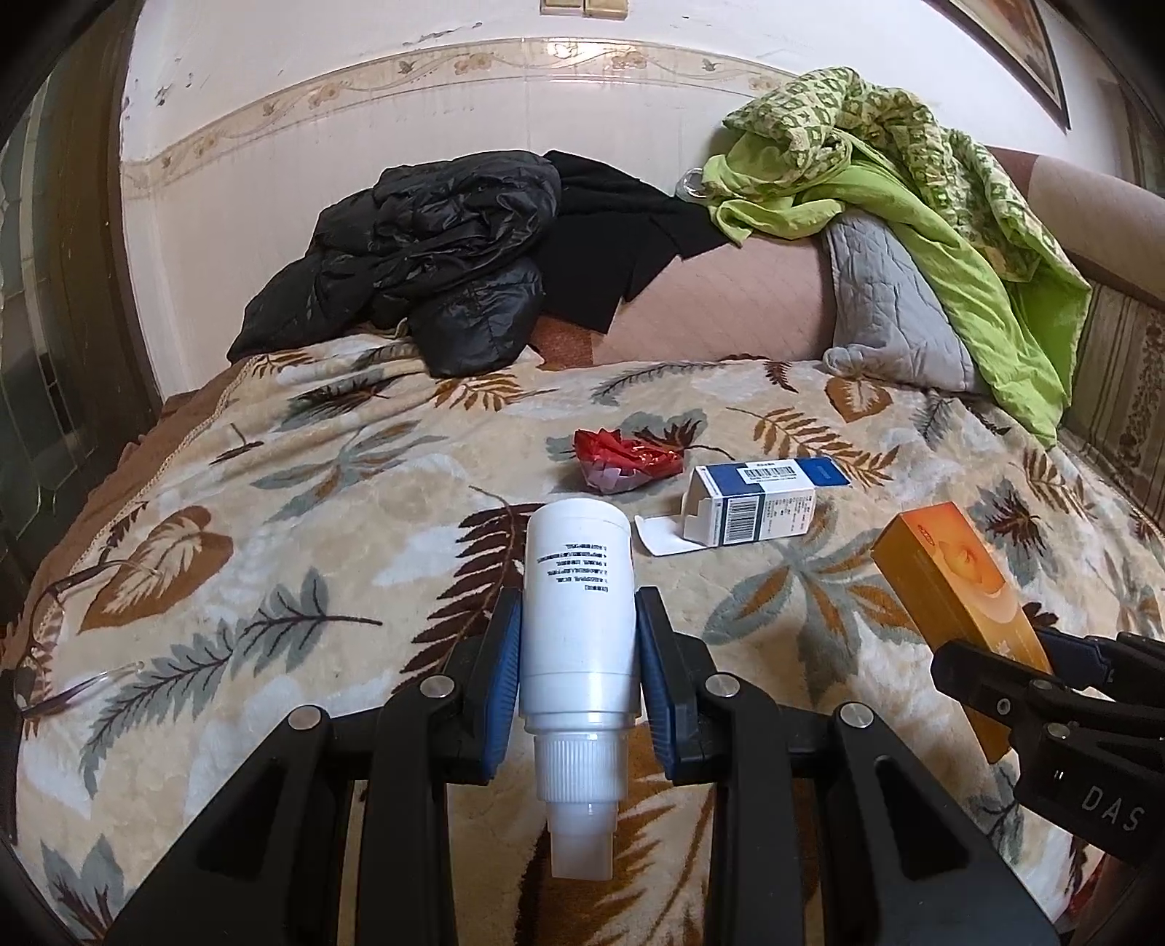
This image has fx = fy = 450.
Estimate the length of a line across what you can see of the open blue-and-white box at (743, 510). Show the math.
Physical span ~ 5.2 cm
Edge pixels: (736, 463), (748, 542)
Span in pixels = sqrt((748 - 736)**2 + (542 - 463)**2) = 80 px
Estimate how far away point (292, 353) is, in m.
0.502
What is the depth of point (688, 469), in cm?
34.3
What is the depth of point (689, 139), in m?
0.680
